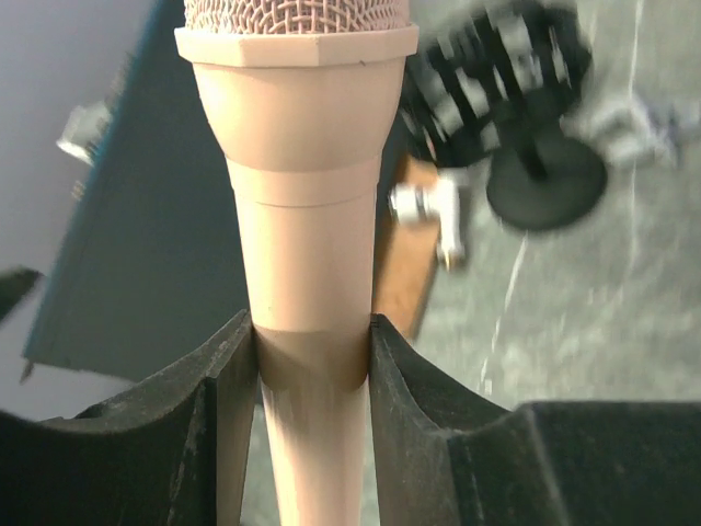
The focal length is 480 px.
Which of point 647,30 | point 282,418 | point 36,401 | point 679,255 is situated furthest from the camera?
point 36,401

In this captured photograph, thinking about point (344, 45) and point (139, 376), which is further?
point (139, 376)

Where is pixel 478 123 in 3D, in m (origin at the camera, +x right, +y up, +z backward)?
(0.075, 0.082, -0.283)

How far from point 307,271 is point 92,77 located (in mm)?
676

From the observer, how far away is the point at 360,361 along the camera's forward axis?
0.13m

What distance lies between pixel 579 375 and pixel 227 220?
0.35 m

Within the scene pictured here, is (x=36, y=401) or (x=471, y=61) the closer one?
(x=471, y=61)

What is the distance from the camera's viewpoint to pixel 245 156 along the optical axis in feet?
0.31

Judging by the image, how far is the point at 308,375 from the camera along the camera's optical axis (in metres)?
0.13

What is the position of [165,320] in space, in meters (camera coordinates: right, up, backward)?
(-0.169, -0.053, -0.428)

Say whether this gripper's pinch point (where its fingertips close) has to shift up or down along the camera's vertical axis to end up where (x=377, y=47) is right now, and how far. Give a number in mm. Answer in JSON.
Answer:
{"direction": "up", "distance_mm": 56}

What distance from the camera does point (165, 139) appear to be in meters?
0.44

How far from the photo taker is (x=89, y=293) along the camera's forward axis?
15.91 inches

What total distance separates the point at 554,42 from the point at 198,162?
32.2 centimetres

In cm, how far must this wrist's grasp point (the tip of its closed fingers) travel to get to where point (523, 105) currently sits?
20.1

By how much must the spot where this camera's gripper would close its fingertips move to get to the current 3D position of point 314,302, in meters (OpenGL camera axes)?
(0.003, 0.008, 0.035)

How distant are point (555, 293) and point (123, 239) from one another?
1.310 feet

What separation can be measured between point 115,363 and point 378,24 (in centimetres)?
40.9

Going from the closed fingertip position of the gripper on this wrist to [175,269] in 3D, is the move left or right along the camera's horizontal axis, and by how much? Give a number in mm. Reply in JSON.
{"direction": "left", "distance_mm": 151}

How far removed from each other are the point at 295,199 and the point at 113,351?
14.89 inches

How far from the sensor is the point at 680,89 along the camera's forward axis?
0.44 meters

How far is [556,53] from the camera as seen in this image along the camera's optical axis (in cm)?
26.1

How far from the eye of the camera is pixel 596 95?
1.589ft

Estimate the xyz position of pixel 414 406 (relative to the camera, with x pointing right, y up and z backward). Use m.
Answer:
(0.010, -0.022, -0.075)

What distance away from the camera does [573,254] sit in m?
0.45

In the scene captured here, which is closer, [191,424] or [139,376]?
[191,424]

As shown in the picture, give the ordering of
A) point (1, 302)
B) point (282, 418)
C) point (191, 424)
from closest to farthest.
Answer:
1. point (191, 424)
2. point (282, 418)
3. point (1, 302)
